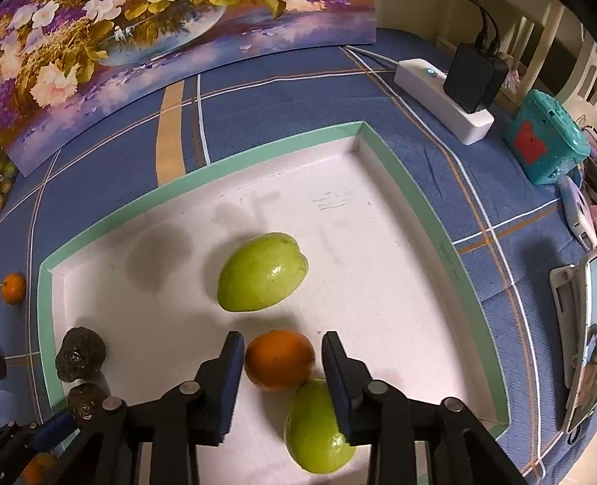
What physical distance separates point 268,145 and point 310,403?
154 millimetres

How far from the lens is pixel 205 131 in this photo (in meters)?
0.207

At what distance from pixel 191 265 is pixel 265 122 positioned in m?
0.136

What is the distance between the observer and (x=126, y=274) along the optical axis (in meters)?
0.162

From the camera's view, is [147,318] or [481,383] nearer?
[481,383]

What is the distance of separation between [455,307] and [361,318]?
62mm

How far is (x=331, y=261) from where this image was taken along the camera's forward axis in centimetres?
16.1

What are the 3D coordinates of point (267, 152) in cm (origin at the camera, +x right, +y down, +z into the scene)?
(-2.1, -6.2, 17.0)

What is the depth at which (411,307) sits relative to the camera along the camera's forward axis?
148 millimetres

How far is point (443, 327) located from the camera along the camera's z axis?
141 mm

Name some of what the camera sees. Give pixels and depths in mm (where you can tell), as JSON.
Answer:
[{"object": "large green fruit", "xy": [263, 272], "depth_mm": 125}, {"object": "flower painting", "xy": [133, 44]}, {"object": "orange", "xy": [280, 359], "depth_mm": 109}]

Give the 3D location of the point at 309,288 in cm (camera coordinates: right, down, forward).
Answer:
(0.6, 2.7, 15.5)

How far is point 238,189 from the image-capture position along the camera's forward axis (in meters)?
0.185

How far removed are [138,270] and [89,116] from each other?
27.2 centimetres

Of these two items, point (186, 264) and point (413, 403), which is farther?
point (186, 264)

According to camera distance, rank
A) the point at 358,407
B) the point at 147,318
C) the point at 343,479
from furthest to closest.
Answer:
the point at 147,318 > the point at 343,479 > the point at 358,407

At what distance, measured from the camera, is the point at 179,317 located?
0.490 ft

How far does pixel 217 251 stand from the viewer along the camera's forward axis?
166 millimetres
